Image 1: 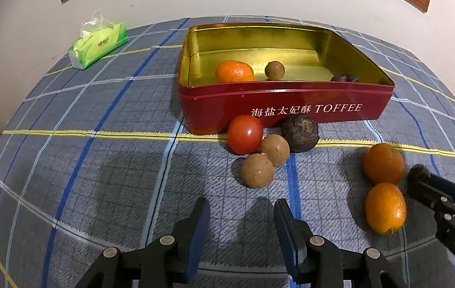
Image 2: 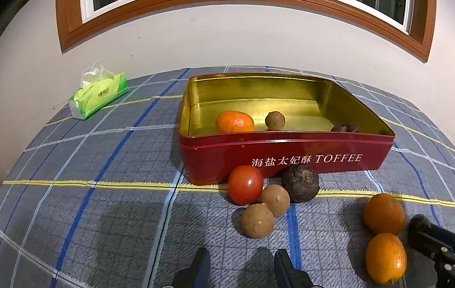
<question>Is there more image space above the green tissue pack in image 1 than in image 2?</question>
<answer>No.</answer>
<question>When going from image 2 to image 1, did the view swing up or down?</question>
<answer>Down.</answer>
